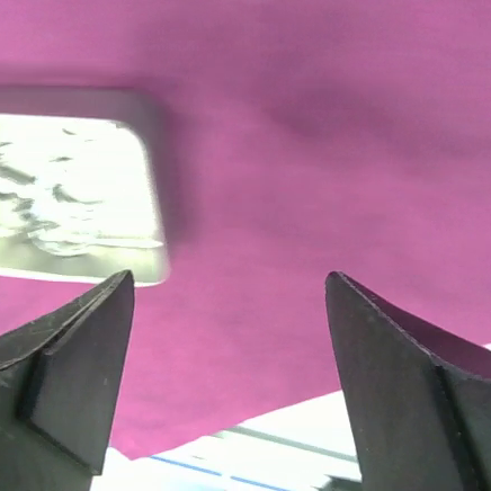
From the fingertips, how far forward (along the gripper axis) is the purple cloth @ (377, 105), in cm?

about 6.5 centimeters

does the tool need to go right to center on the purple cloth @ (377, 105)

yes

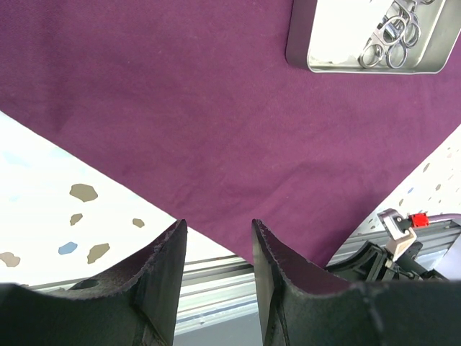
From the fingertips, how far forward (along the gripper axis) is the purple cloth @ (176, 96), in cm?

about 11.0 centimeters

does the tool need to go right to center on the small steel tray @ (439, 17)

yes

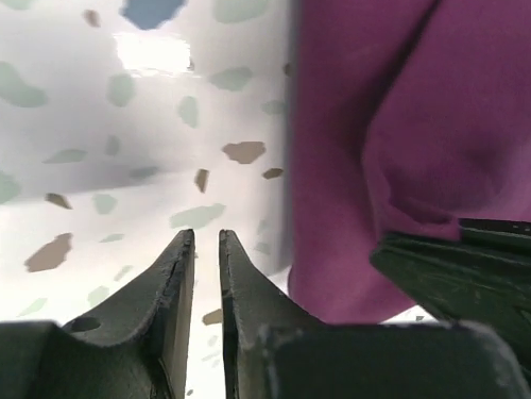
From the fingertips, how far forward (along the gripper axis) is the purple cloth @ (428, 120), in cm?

about 3.6 centimeters

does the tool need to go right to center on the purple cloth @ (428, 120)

yes

